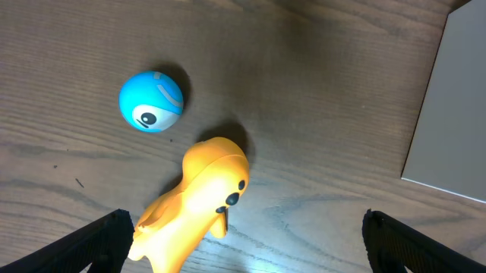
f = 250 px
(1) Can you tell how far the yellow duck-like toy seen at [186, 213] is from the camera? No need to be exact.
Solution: 8 inches.
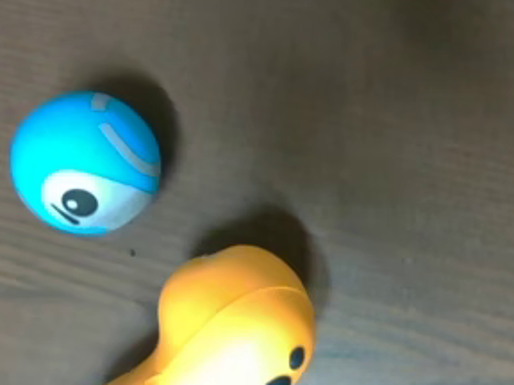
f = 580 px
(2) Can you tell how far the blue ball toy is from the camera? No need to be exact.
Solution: 9 inches.
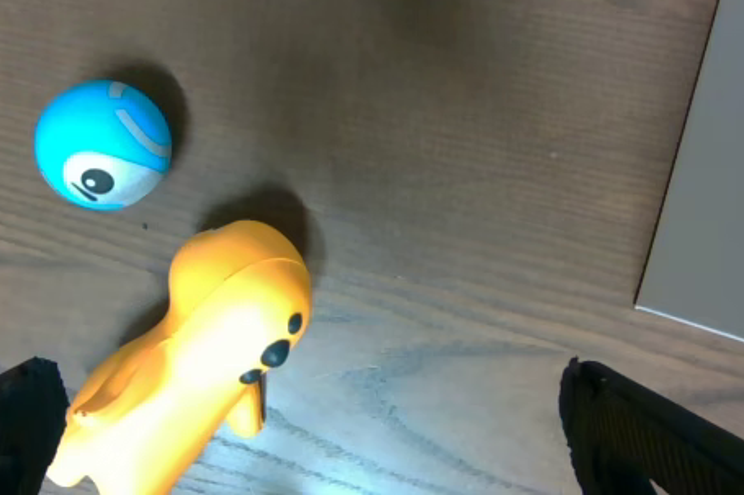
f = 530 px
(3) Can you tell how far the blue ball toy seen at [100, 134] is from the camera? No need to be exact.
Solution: 9 inches.
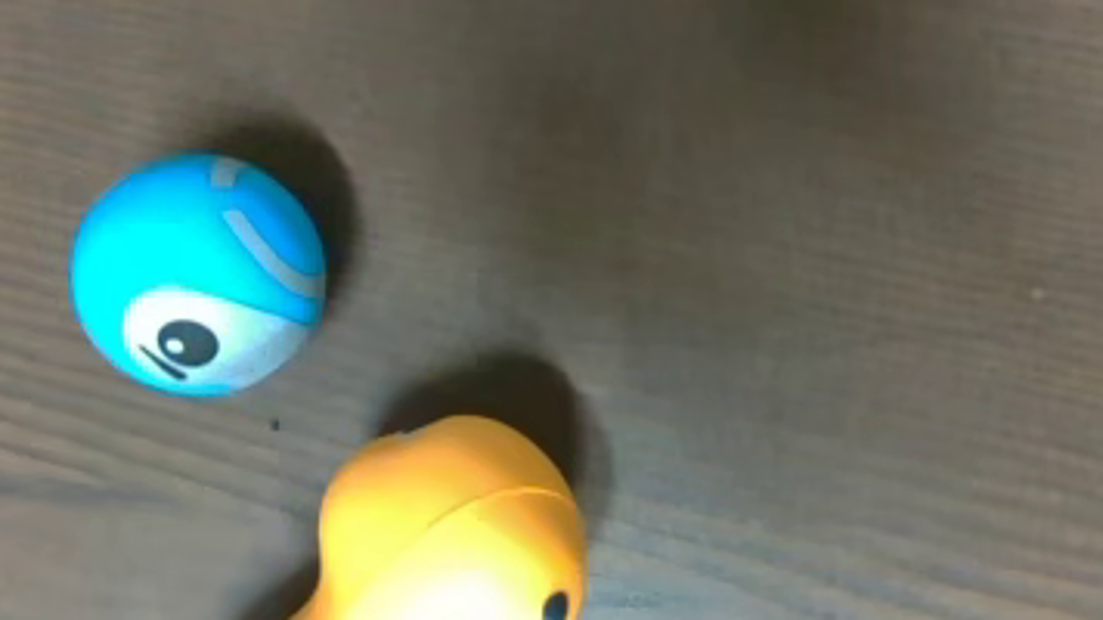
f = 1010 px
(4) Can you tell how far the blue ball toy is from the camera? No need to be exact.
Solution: 9 inches.
